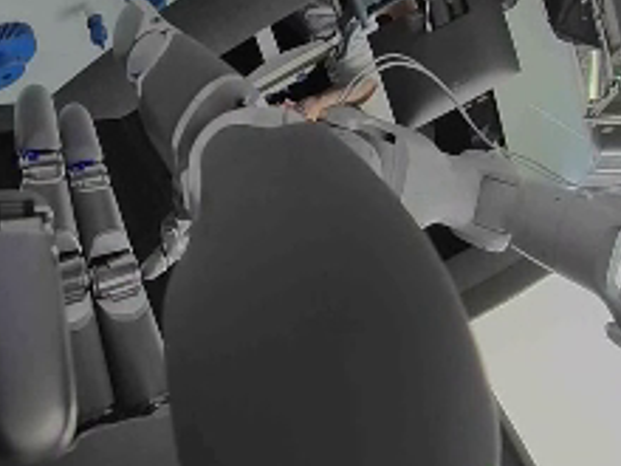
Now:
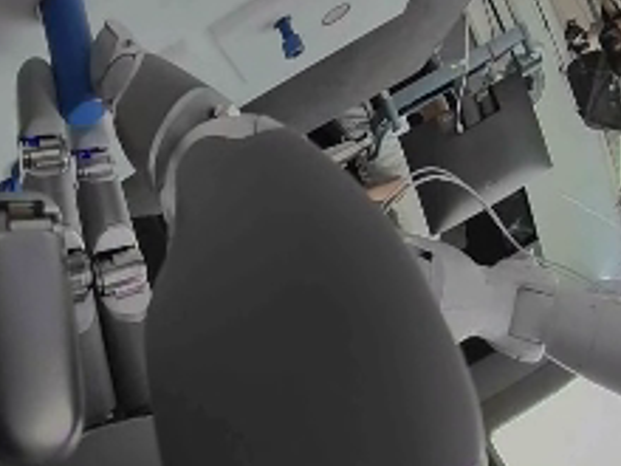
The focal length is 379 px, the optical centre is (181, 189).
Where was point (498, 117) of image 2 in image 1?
[467, 19]
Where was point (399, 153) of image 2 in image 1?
[367, 53]
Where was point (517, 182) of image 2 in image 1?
[486, 83]
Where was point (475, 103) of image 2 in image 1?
[445, 3]
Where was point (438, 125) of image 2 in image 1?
[407, 24]
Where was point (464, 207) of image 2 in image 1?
[433, 105]
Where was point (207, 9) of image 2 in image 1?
out of view
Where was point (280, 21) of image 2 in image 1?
out of view
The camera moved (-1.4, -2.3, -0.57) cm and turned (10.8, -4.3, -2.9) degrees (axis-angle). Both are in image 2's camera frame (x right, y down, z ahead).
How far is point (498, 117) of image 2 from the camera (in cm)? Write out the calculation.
Same point in image 1: (467, 19)
Lens distortion: too large to triangulate
Depth by eye ≈ 114.4 cm
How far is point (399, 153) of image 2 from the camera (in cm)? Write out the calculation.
Same point in image 1: (367, 53)
Lens distortion: too large to triangulate
Depth by eye ≈ 137.9 cm
